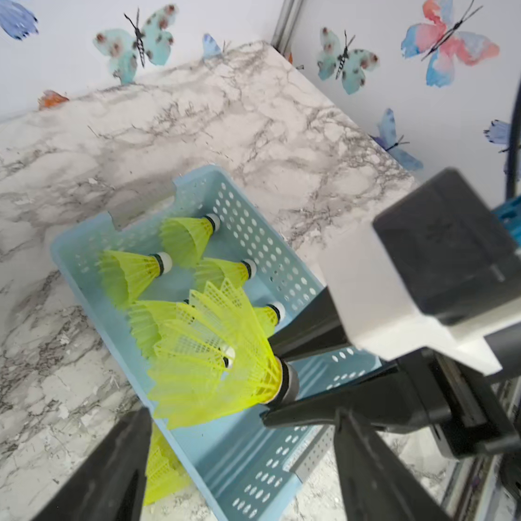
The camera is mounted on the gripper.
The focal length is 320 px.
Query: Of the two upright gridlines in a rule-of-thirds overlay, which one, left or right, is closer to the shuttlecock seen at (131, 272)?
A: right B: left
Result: B: left
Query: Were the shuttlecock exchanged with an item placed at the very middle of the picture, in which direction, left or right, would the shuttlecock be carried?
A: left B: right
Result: B: right
